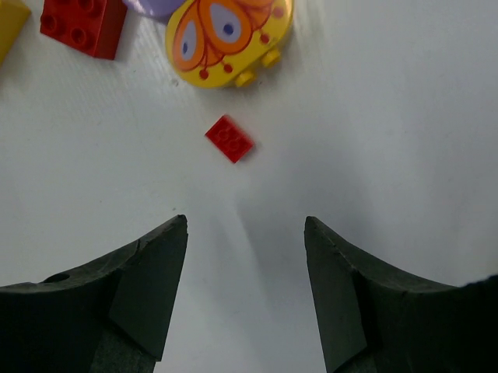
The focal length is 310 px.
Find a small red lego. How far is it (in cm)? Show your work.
Location: (226, 135)
Edge pixels: (215, 123), (245, 153)
Apparent size = √((245 − 215)² + (153 − 123)²) = 42 px
True size ≈ 2.4 cm
Depth = focal length × true size / apparent size = 310 × 2.4 / 42 = 17.7 cm
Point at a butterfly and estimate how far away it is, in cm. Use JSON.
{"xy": [216, 29], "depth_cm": 13.5}
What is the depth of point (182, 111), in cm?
18.0
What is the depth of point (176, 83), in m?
0.176
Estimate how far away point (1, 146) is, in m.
0.202
